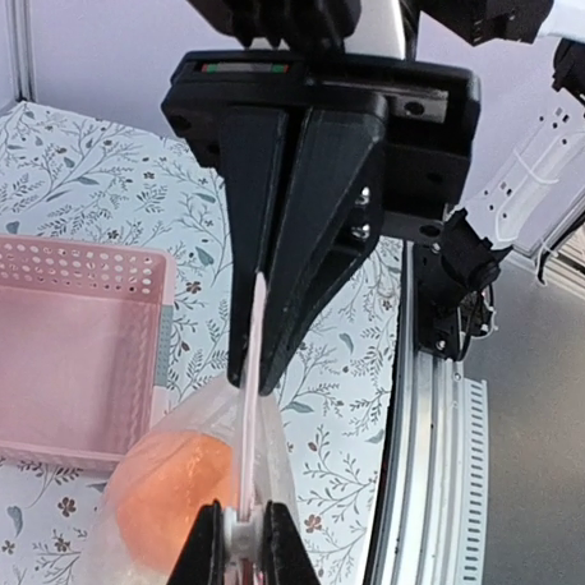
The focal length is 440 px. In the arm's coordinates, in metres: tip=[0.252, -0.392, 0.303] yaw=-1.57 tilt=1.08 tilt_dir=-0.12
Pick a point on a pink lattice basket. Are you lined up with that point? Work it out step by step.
Pink lattice basket: at (24, 345)
Going straight down, the gripper lands at: (242, 521)
Offset right in the image: about -0.169 m
Offset up in the image: about 0.192 m
Image right, in the arm's axes = (cos(yaw), sin(yaw)) = (cos(-1.57), sin(-1.57)) = (0.001, -1.000)
Image up, in the arm's axes = (-sin(yaw), cos(yaw)) = (1.000, 0.001)
Move = offset right * image right + offset up * image up = -0.169 * (0.001, -1.000) + 0.192 * (1.000, 0.001) = (0.192, 0.169) m
Target = tip + move = (0.252, -0.392) + (0.192, 0.169) = (0.444, -0.223) m
Distance to move = sqrt(0.192^2 + 0.169^2) = 0.256 m
Lined up (within 0.02 m)? 0.256 >= 0.02, so no
